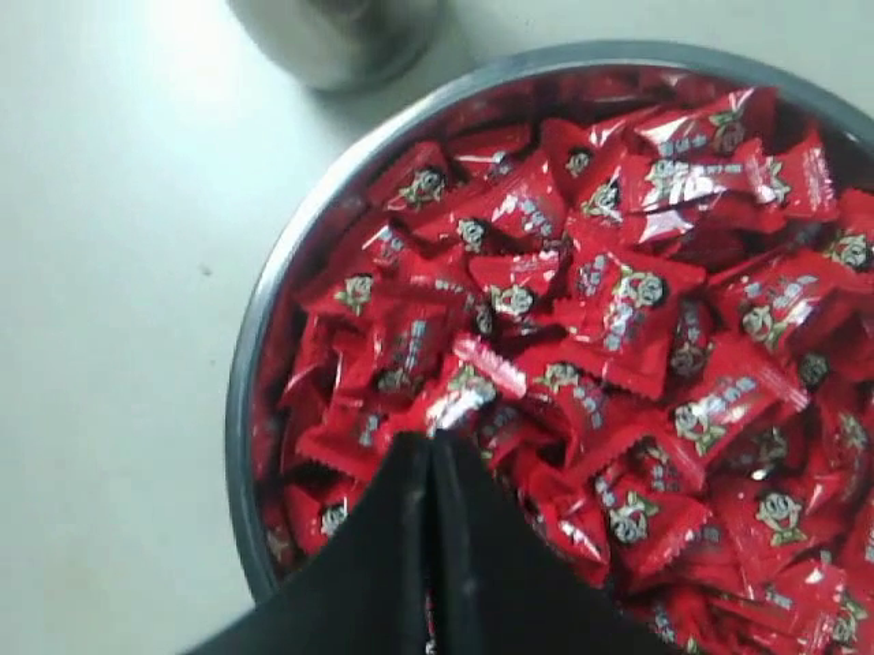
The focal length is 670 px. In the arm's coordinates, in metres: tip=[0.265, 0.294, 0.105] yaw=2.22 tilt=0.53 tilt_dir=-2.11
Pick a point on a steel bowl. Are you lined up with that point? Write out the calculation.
Steel bowl: pixel (533, 85)
Going straight down, the gripper lands at: (488, 441)
Error right in the image: about 0.014 m
Error up in the image: about 0.114 m
Image right, in the arm's axes = (cos(yaw), sin(yaw)) = (cos(2.22), sin(2.22)) = (-0.605, 0.797)
Image up, in the arm's axes = (-sin(yaw), cos(yaw)) = (-0.797, -0.605)
Move = error right * image right + error up * image up = 0.014 * (-0.605, 0.797) + 0.114 * (-0.797, -0.605) = (-0.099, -0.058) m
Target = tip + move = (0.265, 0.294) + (-0.099, -0.058) = (0.166, 0.236) m
Distance to move = sqrt((-0.099)^2 + (-0.058)^2) = 0.115 m
Lined up (within 0.02 m)? 0.115 >= 0.02, so no
